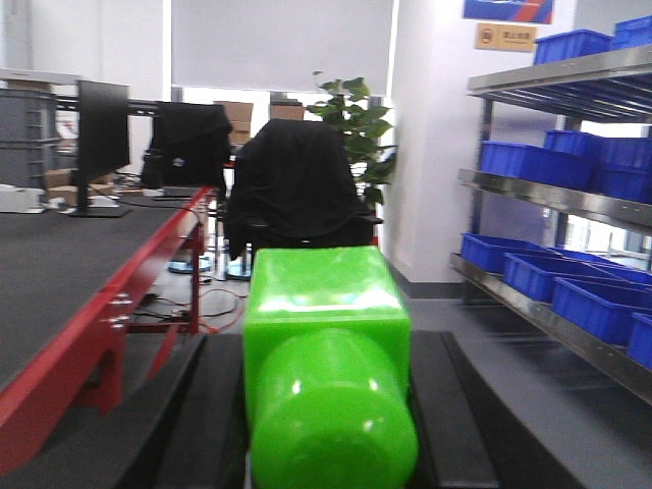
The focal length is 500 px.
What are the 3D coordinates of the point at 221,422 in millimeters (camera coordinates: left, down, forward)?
(16, 35, 88)

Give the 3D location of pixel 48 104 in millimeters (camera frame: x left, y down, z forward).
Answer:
(1192, -529, 2271)

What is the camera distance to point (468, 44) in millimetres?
2886

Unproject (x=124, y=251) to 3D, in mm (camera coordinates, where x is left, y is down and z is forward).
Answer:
(505, 77, 1344)

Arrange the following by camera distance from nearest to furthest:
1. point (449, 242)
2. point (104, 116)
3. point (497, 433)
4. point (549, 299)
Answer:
1. point (497, 433)
2. point (104, 116)
3. point (549, 299)
4. point (449, 242)

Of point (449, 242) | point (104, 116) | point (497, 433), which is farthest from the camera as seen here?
point (449, 242)

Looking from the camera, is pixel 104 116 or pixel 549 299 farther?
pixel 549 299

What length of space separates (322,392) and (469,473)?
0.080 ft

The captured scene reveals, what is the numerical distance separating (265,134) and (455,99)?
127.3 cm

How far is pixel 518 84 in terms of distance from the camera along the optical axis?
2.391 m

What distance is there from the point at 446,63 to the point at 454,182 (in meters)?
0.688

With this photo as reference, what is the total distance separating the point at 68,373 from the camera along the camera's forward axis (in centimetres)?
72.7

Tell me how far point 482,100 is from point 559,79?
74.6 centimetres

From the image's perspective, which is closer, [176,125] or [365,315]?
[365,315]

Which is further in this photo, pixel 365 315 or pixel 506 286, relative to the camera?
pixel 506 286

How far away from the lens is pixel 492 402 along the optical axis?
0.090m

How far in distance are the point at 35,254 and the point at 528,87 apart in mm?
2141

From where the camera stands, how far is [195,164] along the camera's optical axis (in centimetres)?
259.2

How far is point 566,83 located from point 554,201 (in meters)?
0.512

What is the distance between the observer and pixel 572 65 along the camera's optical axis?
6.826ft

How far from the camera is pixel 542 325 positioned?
2.177 metres

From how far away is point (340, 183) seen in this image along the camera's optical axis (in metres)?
2.383

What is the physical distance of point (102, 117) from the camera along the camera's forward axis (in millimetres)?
1744
